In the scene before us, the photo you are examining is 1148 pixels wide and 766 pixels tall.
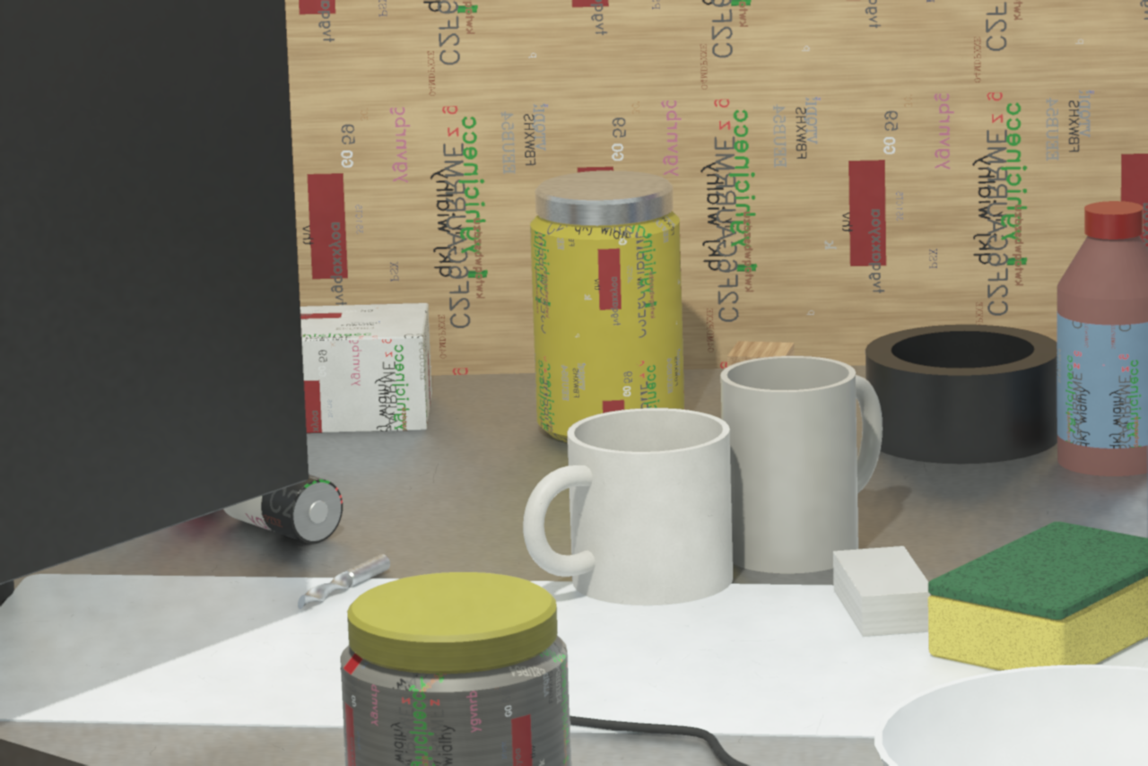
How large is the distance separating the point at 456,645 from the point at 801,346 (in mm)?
948

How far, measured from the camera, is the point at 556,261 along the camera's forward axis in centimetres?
234.9

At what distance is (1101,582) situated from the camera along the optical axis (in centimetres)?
200.7

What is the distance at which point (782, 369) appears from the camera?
2190mm

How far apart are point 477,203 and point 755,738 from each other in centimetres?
66.7

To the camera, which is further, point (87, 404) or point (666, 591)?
point (666, 591)

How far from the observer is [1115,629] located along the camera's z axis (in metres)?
2.014

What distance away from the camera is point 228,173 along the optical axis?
1982mm

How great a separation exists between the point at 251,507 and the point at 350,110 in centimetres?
36.2

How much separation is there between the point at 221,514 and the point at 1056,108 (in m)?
0.555

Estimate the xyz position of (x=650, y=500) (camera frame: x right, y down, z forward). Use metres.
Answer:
(0.036, 0.055, 2.095)

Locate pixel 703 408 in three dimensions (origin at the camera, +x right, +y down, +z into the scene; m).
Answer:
(0.071, 0.014, 2.438)

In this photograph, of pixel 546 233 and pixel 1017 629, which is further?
pixel 546 233

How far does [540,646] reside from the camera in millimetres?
1645

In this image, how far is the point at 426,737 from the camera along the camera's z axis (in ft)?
5.358

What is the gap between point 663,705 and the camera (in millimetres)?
1974
